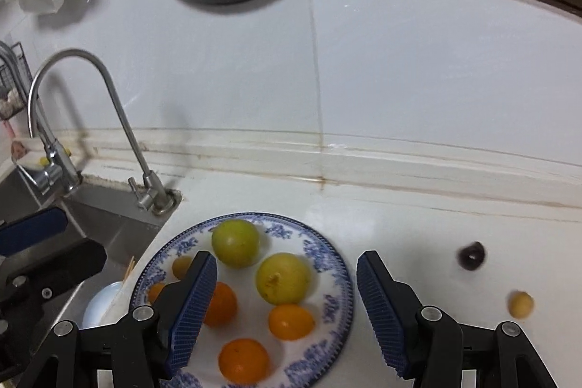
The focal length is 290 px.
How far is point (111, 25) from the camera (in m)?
0.331
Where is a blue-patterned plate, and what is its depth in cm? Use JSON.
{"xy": [299, 364], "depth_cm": 19.8}
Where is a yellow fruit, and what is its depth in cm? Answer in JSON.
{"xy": [283, 276], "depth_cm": 22.8}
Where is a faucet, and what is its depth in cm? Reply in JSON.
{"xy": [154, 199], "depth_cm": 38.0}
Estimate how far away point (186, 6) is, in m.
0.292
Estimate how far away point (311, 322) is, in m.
0.216
